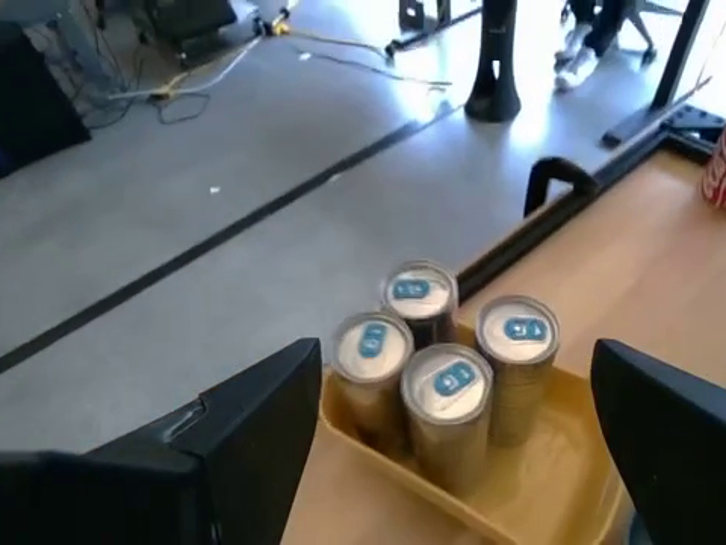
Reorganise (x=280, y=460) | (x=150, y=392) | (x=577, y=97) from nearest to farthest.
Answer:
1. (x=280, y=460)
2. (x=150, y=392)
3. (x=577, y=97)

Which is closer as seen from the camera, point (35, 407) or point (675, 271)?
point (675, 271)

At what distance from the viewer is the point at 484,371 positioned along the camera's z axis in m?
0.28

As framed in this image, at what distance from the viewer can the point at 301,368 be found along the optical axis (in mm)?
92

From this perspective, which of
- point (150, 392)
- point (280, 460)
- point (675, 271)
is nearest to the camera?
point (280, 460)

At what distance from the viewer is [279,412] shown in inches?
3.23

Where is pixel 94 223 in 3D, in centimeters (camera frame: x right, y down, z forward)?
(-107.7, -19.8, 204.2)

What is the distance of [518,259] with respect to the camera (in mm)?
506

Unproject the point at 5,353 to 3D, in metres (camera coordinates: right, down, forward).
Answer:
(-1.150, 0.262, 1.645)

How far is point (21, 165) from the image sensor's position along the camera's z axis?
2405mm

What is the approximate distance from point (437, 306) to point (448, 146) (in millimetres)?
1891

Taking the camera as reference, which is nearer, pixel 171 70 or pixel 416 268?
pixel 416 268

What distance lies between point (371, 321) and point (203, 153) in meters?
2.17

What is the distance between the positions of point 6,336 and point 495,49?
83.91 inches

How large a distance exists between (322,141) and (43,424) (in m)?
1.48

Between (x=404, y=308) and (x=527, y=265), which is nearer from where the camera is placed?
(x=404, y=308)

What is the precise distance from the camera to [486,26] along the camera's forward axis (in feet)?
6.61

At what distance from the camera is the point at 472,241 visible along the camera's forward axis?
1.71 meters

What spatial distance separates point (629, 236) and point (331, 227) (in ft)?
4.58

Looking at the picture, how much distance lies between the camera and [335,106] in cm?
241.5

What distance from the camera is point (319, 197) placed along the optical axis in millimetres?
1966

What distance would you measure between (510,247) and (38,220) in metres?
2.19

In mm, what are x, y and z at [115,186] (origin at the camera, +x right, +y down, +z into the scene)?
(-1064, -369, 2187)
